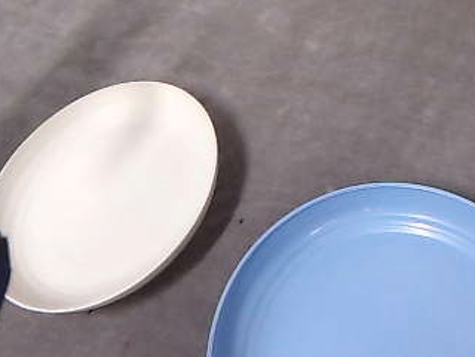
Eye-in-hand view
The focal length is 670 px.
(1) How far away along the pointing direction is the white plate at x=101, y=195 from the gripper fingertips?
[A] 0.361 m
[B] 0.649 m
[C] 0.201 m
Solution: A
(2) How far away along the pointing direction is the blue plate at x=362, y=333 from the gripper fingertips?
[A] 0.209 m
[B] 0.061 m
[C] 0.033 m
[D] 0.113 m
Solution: A
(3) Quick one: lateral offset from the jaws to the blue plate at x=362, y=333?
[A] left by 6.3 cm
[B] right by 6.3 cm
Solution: B
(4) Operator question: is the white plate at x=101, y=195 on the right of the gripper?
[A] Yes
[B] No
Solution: B
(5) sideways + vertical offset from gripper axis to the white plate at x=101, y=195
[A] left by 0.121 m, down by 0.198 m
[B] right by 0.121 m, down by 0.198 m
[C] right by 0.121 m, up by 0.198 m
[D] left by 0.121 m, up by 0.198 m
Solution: A
